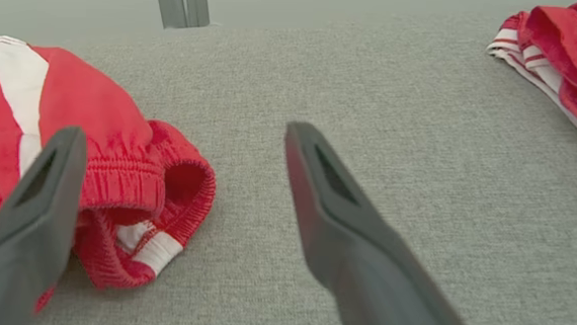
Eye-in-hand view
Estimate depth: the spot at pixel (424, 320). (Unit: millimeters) 74mm
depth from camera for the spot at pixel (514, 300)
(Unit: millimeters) 226mm
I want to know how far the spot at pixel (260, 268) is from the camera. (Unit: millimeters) 230mm
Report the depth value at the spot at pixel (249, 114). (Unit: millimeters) 315mm
